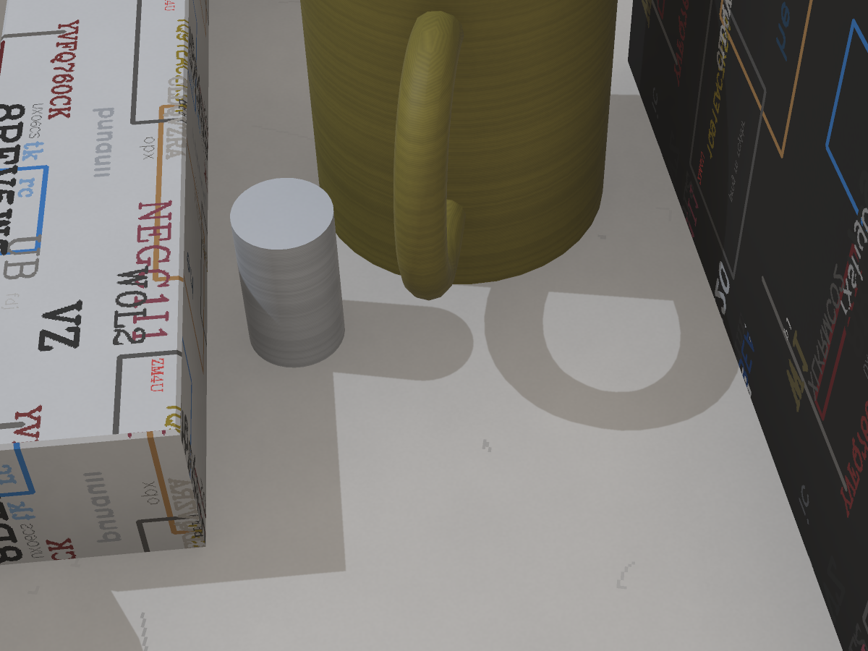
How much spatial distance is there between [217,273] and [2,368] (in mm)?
76

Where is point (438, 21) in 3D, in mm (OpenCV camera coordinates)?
(1, -57, 296)

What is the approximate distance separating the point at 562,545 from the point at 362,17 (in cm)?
11.0

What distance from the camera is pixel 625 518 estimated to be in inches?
12.29

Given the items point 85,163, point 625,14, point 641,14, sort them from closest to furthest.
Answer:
point 85,163 < point 641,14 < point 625,14

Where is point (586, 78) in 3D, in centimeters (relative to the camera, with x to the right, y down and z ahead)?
(3.2, -5.1, 32.8)

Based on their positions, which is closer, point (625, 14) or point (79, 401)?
point (79, 401)

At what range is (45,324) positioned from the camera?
30.0 cm

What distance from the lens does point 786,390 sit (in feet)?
1.001

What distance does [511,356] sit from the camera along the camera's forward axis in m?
0.341

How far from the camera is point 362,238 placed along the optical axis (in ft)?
1.173

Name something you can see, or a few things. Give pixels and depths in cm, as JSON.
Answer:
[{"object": "cylinder", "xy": [288, 271], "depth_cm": 31.8}]

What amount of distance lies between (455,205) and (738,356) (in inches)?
2.70

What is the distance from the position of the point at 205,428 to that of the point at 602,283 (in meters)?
0.095

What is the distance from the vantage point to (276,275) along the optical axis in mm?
319

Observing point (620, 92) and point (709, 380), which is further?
point (620, 92)

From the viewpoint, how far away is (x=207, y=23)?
1.366ft

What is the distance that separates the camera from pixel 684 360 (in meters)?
0.339
